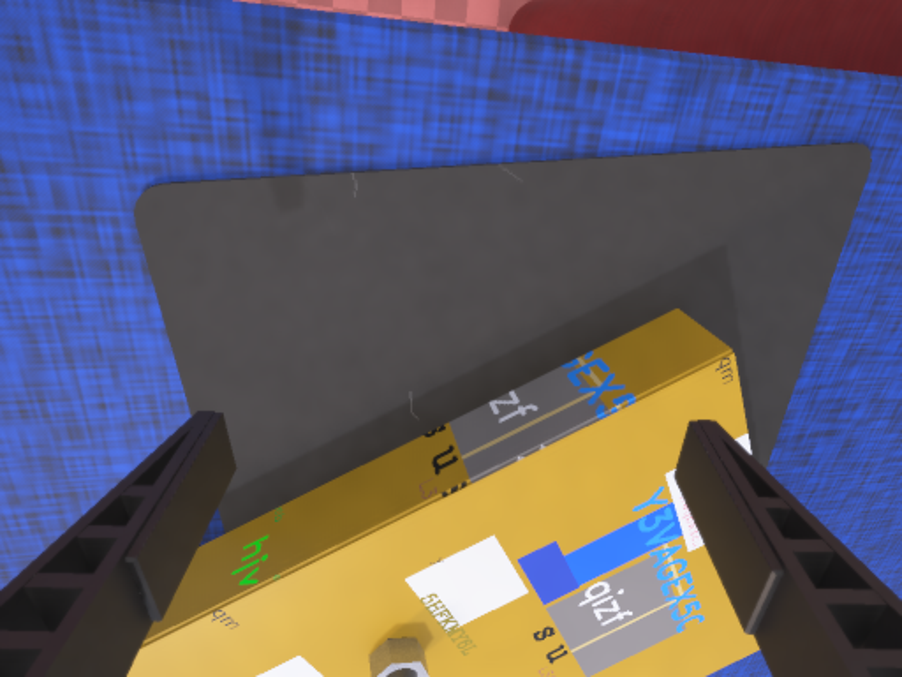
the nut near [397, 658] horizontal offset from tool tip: Left by 1.7 centimetres
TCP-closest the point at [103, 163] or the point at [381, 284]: The point at [381, 284]
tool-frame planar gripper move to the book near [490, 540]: Right by 1.1 centimetres, down by 6.5 centimetres
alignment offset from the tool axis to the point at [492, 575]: Right by 1.2 centimetres, down by 8.1 centimetres
